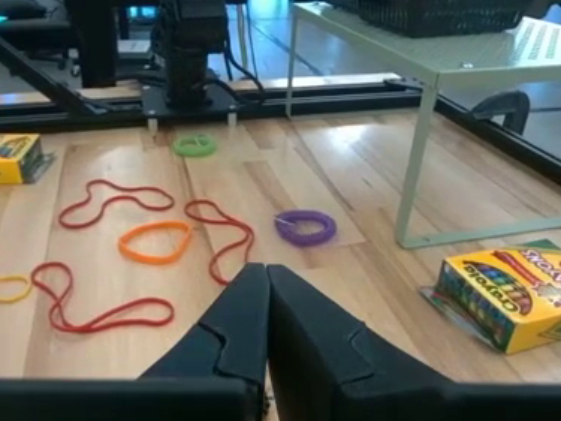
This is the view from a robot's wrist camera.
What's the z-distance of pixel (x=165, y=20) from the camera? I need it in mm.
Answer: 588
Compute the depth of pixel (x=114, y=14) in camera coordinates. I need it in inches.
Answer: 37.9
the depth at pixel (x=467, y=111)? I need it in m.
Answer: 0.685
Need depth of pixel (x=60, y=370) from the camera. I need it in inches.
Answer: 11.4
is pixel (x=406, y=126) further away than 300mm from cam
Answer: Yes.
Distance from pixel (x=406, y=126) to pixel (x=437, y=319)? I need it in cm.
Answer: 38.2
